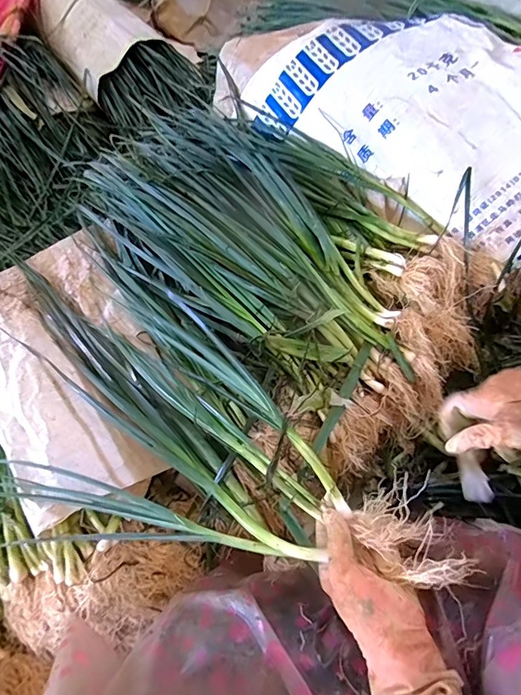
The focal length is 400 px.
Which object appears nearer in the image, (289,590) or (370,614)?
(370,614)

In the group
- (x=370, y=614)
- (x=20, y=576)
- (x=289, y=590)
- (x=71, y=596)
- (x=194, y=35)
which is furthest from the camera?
(x=194, y=35)

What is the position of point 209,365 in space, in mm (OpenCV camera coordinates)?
(-72, 26, 568)

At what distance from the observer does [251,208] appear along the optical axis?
2.259ft

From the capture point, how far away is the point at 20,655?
1.999 feet

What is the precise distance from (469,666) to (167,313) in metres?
0.574

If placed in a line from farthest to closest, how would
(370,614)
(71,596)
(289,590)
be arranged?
(71,596)
(289,590)
(370,614)

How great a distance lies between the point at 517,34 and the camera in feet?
2.626

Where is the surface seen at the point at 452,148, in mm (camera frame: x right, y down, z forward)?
(302, -313, 638)

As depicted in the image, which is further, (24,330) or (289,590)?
(24,330)

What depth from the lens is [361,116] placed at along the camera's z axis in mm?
709

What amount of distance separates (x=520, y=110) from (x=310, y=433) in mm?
595

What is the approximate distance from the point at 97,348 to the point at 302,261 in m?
0.385

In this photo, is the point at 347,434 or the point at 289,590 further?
the point at 347,434

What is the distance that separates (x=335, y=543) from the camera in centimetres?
37.4

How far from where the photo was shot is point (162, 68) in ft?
3.947

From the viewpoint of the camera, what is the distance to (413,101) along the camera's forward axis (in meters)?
0.668

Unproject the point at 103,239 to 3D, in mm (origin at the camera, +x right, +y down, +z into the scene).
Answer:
(-335, -231, 866)

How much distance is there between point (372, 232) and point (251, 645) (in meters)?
0.583

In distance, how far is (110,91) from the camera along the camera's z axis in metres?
1.180

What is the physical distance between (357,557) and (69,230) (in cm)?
99.1

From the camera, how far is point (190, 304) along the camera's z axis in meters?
0.661

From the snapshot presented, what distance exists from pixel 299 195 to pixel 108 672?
69.4 centimetres
